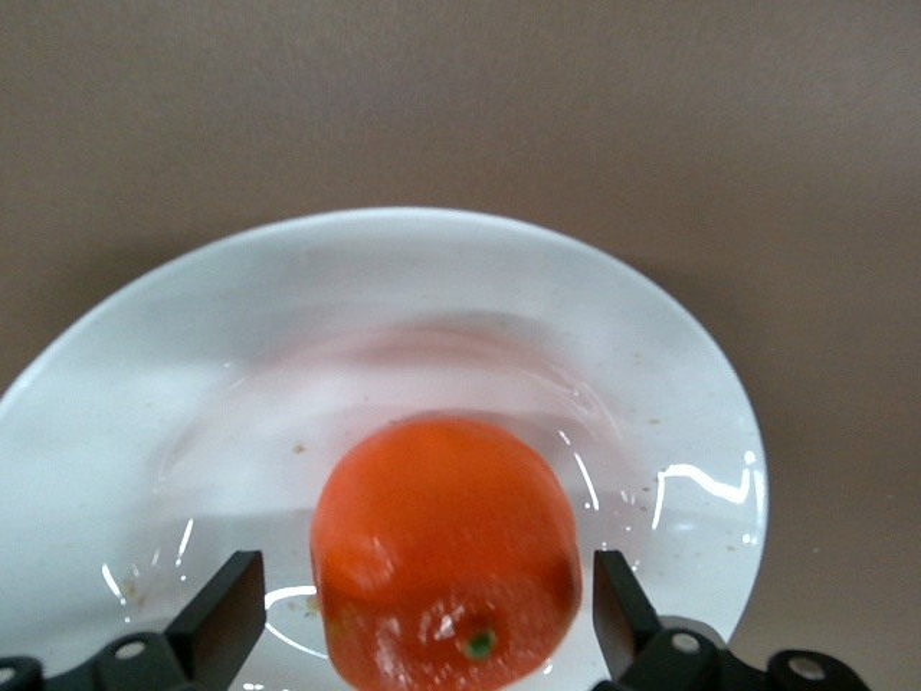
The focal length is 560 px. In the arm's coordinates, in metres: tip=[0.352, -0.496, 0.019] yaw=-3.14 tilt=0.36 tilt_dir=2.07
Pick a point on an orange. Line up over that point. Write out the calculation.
Orange: pixel (446, 553)
Spot straight below the gripper: (430, 562)
Offset right in the image ~ 0.002 m
Offset up in the image ~ 0.028 m
Image right, in the arm's axes = (cos(yaw), sin(yaw)) = (cos(-3.14), sin(-3.14)) = (-1.000, -0.002)
Image up, in the arm's axes = (-sin(yaw), cos(yaw)) = (0.002, -1.000)
Move = offset right * image right + offset up * image up = 0.002 * (-1.000, -0.002) + 0.028 * (0.002, -1.000) = (-0.002, -0.028) m
New position = tip + move = (0.352, -0.496) + (-0.002, -0.028) = (0.350, -0.524) m
Distance to move = sqrt((-0.002)**2 + (-0.028)**2) = 0.028 m
Lined up before the move (within 0.02 m)? 0.028 >= 0.02, so no
